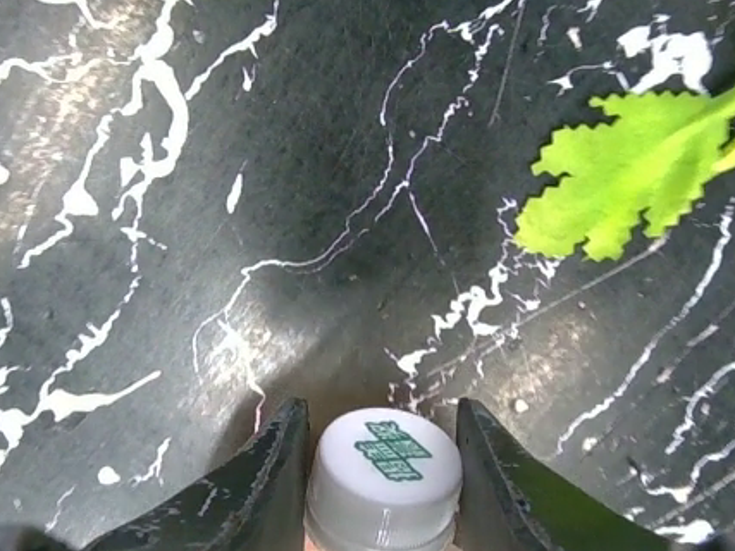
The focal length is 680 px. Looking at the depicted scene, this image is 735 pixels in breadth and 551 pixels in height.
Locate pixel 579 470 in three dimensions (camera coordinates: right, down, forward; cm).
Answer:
(6.7, 6.2, 20.7)

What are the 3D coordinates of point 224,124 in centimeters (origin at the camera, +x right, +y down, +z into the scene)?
(-3.5, -3.7, 17.2)

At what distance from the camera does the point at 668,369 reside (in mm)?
197

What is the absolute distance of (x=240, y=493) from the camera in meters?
0.090

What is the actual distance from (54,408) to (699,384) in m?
0.191

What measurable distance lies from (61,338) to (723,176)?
0.186 m

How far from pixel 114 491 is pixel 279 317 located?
3.02 inches

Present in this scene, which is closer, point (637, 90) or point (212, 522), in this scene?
point (212, 522)

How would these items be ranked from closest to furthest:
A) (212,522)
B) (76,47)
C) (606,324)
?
(212,522)
(76,47)
(606,324)

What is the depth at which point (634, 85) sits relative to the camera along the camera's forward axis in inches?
6.78

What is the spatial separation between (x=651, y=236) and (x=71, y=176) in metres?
0.153

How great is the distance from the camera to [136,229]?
0.179 m

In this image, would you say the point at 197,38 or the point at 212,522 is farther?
the point at 197,38

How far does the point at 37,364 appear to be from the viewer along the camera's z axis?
189 millimetres

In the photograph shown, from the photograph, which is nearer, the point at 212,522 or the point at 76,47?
the point at 212,522

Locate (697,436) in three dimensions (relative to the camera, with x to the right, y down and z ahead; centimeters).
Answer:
(10.4, 5.1, 20.5)

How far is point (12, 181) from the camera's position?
0.571ft

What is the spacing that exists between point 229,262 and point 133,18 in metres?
0.062

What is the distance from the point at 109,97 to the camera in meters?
0.169

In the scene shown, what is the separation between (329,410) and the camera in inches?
7.76

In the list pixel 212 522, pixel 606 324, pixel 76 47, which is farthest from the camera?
pixel 606 324

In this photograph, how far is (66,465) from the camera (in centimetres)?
19.9

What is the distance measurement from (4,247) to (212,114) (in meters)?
0.065
